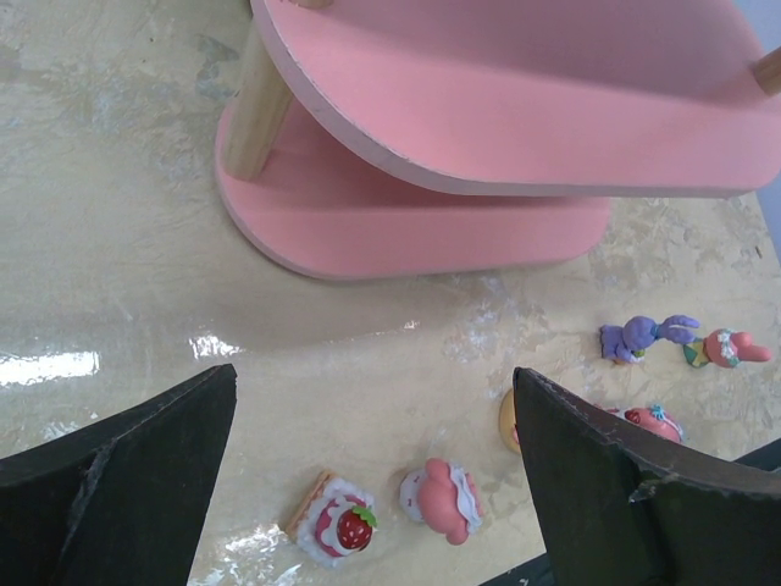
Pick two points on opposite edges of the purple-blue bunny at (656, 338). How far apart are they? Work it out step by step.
Actual size: about 8.9 cm
Edges: (600, 340), (696, 337)
Apparent size = sqrt((696 - 600)^2 + (340 - 337)^2) = 96 px
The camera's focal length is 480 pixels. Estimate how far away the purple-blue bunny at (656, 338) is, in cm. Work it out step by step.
Depth = focal length * actual size / apparent size = 480 * 8.9 / 96 = 44.5 cm
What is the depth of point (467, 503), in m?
0.319
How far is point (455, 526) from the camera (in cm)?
31.9
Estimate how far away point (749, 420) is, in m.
0.573
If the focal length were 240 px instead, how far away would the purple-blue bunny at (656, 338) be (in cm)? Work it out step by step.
Depth = focal length * actual size / apparent size = 240 * 8.9 / 96 = 22.2 cm
